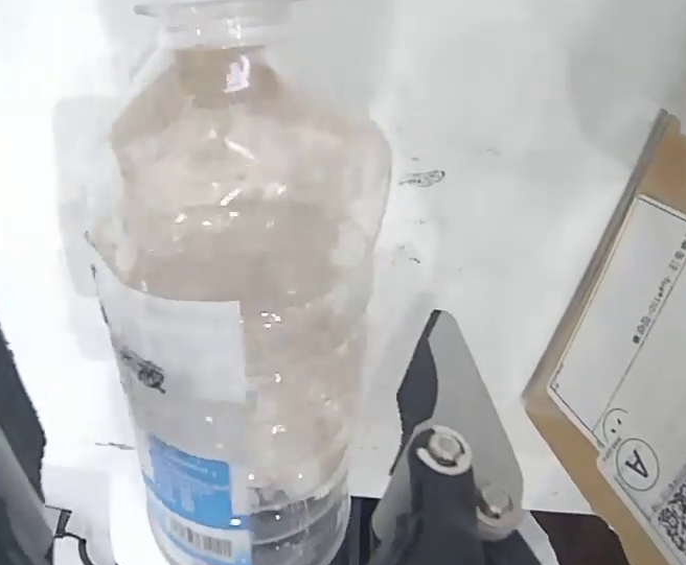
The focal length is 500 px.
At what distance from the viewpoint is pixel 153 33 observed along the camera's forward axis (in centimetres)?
11.7

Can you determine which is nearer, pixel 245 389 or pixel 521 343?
pixel 245 389

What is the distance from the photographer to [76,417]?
174 mm

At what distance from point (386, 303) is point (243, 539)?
90 mm

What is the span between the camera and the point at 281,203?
0.300ft

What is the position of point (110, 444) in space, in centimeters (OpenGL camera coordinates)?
(-9.3, -6.7, -18.6)

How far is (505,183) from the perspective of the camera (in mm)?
166

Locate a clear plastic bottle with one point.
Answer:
(236,253)

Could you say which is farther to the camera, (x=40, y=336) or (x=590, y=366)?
(x=590, y=366)

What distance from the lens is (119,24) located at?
0.114 meters

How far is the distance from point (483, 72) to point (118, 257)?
11.0 centimetres

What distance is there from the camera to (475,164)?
160 mm

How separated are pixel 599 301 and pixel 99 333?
16.6 centimetres

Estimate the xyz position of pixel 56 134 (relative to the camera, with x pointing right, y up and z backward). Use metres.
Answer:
(-0.076, 0.041, -0.122)

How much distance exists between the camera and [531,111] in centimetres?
15.5

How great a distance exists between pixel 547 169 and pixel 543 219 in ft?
0.056

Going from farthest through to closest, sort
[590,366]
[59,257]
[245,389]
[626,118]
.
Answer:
[590,366], [626,118], [59,257], [245,389]

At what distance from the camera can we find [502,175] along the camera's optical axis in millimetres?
164
